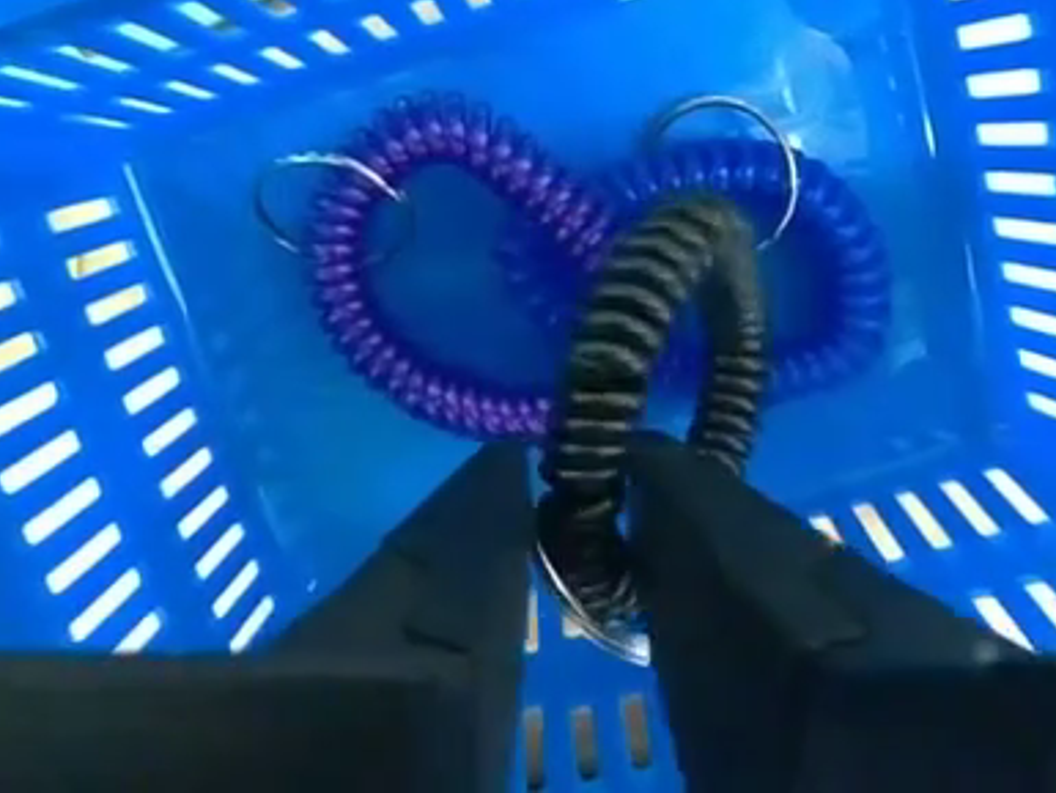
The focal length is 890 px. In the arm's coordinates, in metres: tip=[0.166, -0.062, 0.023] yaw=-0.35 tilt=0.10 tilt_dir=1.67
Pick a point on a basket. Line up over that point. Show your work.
Basket: at (1038, 1)
Where the gripper would land: (583, 462)
Offset right in the picture ≈ 0.055 m
Offset up in the picture ≈ 0.055 m
Picture right, in the arm's axes = (cos(yaw), sin(yaw)) = (cos(-0.35), sin(-0.35)) = (0.939, -0.343)
Picture up, in the arm's axes = (-sin(yaw), cos(yaw)) = (0.343, 0.939)
Move = offset right * picture right + offset up * picture up = 0.055 * (0.939, -0.343) + 0.055 * (0.343, 0.939) = (0.071, 0.033) m
Target = tip + move = (0.166, -0.062) + (0.071, 0.033) = (0.237, -0.029) m
Distance to move = sqrt(0.071^2 + 0.033^2) = 0.078 m
Lined up before the move (within 0.02 m)? 0.078 >= 0.02, so no
